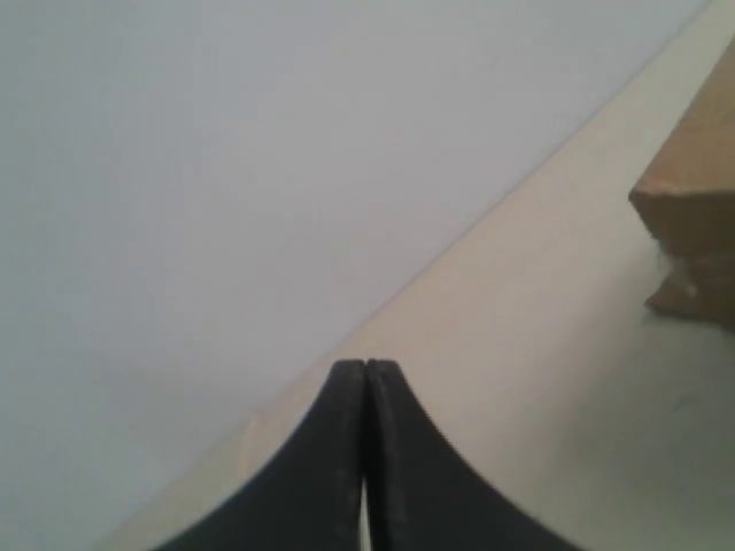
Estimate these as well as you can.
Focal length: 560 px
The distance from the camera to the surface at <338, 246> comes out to 0.68 m.
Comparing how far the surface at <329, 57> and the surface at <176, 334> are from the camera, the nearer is the surface at <329, 57>.
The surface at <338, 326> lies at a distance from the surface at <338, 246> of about 0.11 m.
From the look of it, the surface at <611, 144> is 0.58 m from the camera.
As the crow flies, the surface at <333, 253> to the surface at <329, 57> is 0.22 m.
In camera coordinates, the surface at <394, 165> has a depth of 0.65 m.
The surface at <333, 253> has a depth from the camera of 0.69 m.
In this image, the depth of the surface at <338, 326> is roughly 0.73 m.
